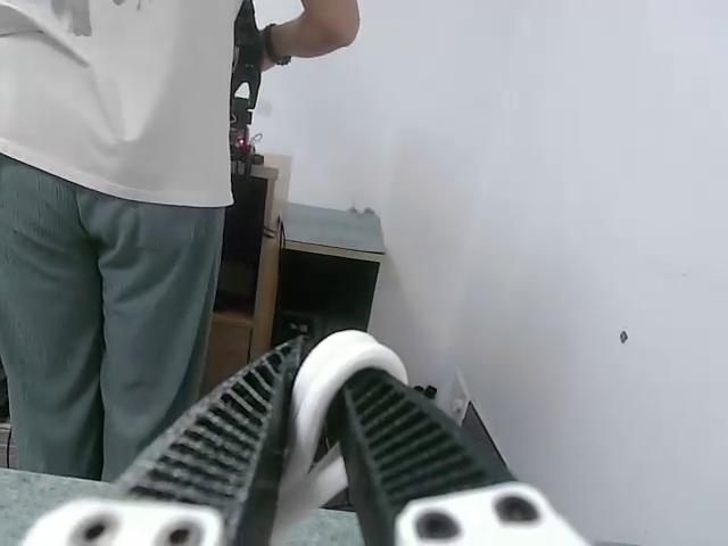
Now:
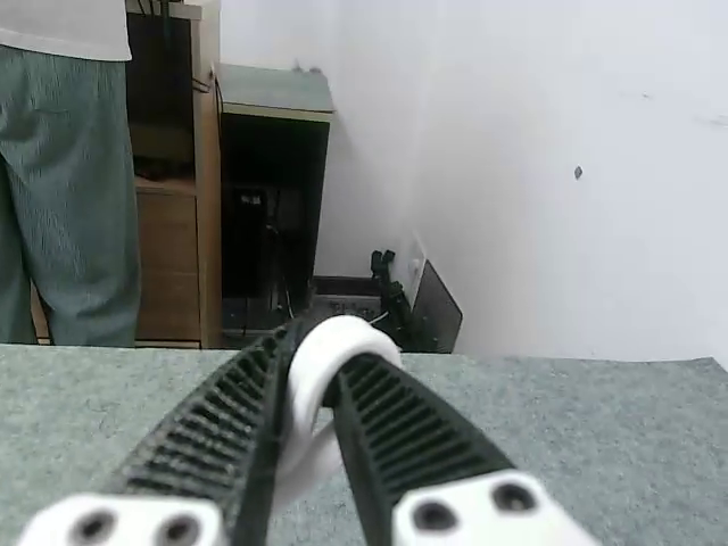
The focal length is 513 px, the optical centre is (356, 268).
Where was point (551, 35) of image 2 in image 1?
[591, 206]
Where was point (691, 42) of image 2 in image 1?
[724, 231]
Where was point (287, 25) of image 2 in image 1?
[347, 176]
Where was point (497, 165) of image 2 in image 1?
[541, 317]
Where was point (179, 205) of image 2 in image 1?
[235, 334]
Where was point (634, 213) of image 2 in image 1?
[680, 385]
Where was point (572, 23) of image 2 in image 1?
[611, 198]
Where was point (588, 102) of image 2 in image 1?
[629, 272]
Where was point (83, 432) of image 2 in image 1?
out of view
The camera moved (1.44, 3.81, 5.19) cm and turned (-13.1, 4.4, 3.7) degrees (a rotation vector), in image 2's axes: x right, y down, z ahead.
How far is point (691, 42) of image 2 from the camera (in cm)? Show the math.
Same point in image 1: (724, 231)
Lens distortion: small
With the camera's turn undone = (724, 231) rotated by (13.1, -4.4, -3.7) degrees = (676, 91)
Parallax in y = 91 − 42 = 49 px
Pixels from centre = 91 − 268 = -177 px
Depth = (focal length × move down − pixels from centre × move ahead) ÷ parallax = (513 × 3.81 − (-177) × 5.19) ÷ 49 = (1954.53 − (-918.63)) ÷ 49 = 2873.16 ÷ 49 = 58.6 cm
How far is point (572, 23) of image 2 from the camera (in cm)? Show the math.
Same point in image 1: (611, 198)
Lens distortion: small
With the camera's turn undone = (611, 198) rotated by (13.1, -4.4, -3.7) degrees = (569, 61)
Parallax in y = 61 − 23 = 38 px
Pixels from centre = 61 − 268 = -207 px
Depth = (focal length × move down − pixels from centre × move ahead) ÷ parallax = (513 × 3.81 − (-207) × 5.19) ÷ 38 = (1954.53 − (-1074.33)) ÷ 38 = 3028.86 ÷ 38 = 79.7 cm
